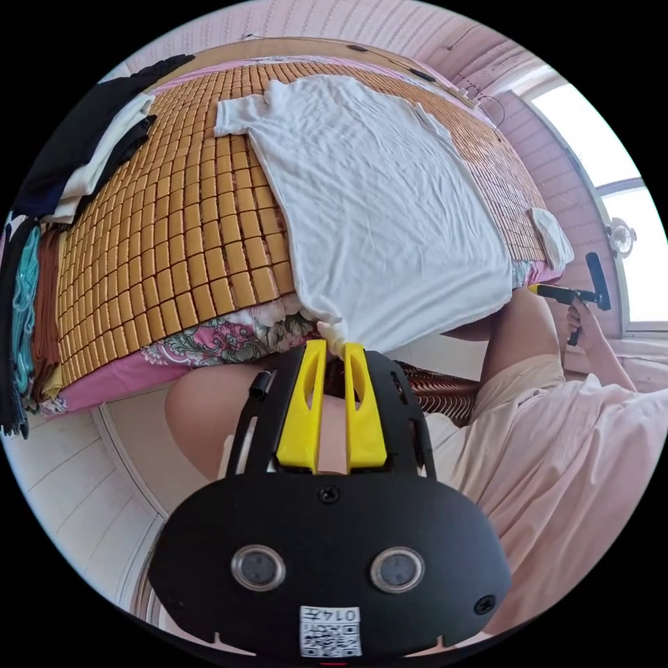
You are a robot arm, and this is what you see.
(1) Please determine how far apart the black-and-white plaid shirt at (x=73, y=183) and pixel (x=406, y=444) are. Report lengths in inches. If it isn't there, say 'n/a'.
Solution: n/a
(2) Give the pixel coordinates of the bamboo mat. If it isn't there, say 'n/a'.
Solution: (x=181, y=230)
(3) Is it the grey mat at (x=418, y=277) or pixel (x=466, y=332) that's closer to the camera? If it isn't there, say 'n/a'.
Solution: n/a
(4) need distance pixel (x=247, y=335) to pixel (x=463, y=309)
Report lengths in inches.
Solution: About 13.0 inches.
